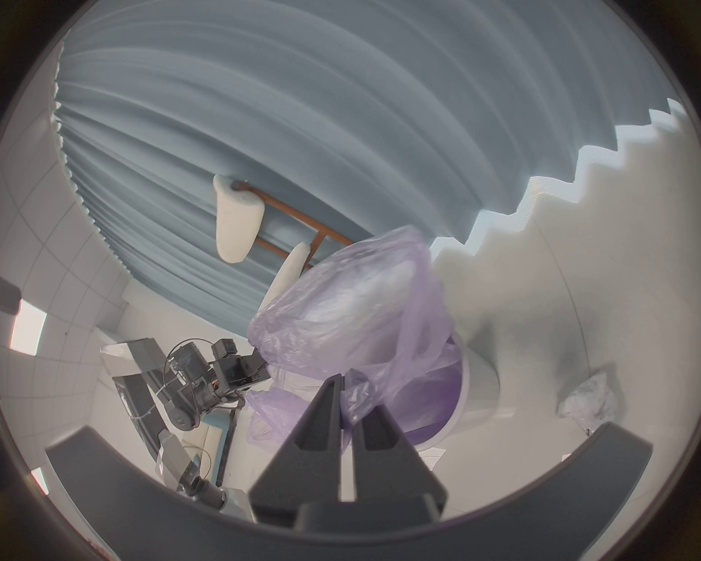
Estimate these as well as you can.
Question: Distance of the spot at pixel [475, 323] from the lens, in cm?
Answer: 43.4 cm

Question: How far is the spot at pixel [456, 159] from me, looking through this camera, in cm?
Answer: 38.8 cm

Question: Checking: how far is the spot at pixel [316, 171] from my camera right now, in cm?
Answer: 49.0 cm

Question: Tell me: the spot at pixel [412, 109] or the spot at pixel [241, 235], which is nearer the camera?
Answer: the spot at pixel [412, 109]

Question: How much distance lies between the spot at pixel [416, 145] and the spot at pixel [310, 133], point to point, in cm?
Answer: 27.9 cm

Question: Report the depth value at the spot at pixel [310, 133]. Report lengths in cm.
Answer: 42.6 cm

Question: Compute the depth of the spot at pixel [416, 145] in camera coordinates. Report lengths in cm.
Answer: 40.4 cm

